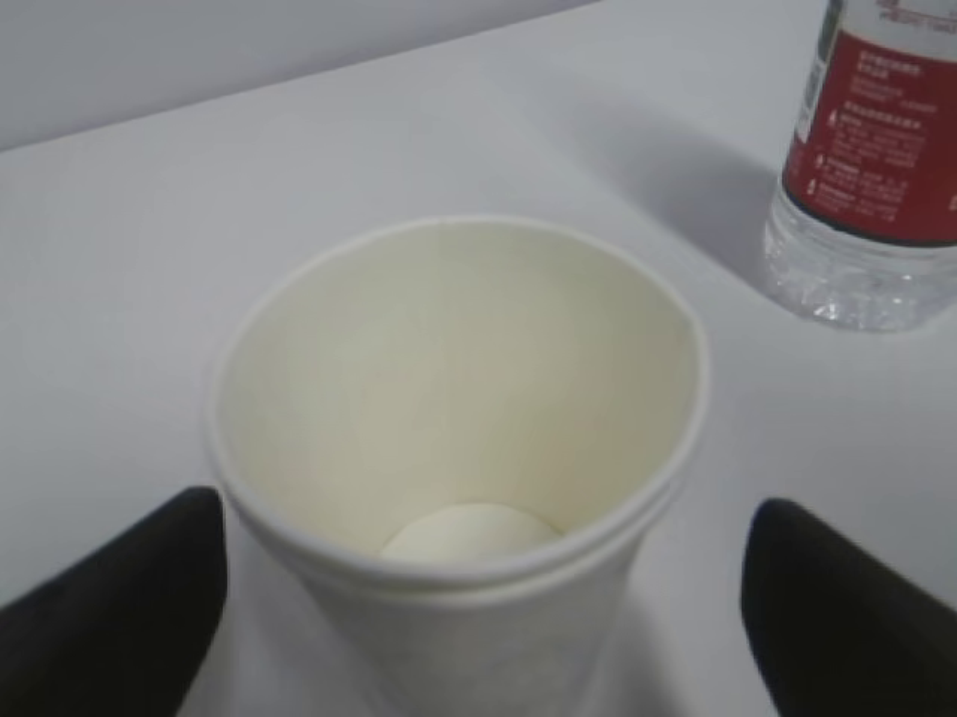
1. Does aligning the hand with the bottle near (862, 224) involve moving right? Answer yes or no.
Yes
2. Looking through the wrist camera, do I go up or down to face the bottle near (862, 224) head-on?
Up
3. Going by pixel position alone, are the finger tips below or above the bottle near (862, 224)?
Below
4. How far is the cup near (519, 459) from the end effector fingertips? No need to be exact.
4 cm
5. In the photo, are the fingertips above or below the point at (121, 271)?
Below
